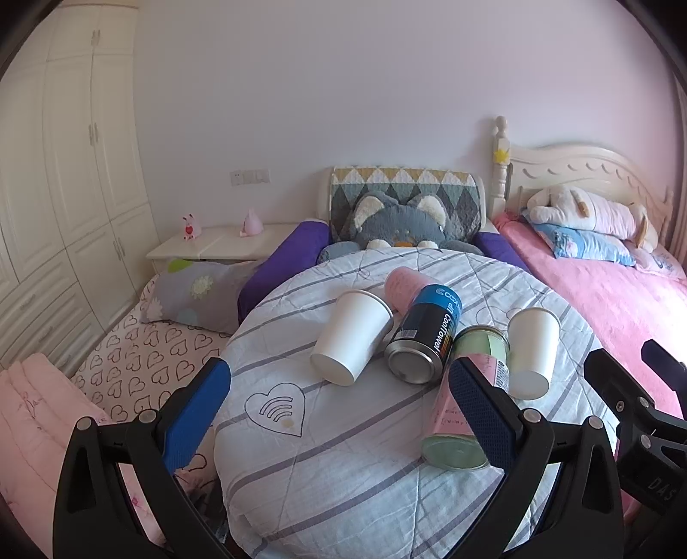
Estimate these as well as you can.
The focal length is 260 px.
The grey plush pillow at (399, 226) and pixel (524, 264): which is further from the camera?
grey plush pillow at (399, 226)
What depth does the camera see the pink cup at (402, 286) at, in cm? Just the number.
34.6
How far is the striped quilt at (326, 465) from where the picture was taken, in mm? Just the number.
191
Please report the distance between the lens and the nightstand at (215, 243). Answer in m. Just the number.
1.323
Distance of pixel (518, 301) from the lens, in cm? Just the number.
36.4
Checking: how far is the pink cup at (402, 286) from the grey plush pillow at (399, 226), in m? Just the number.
0.680
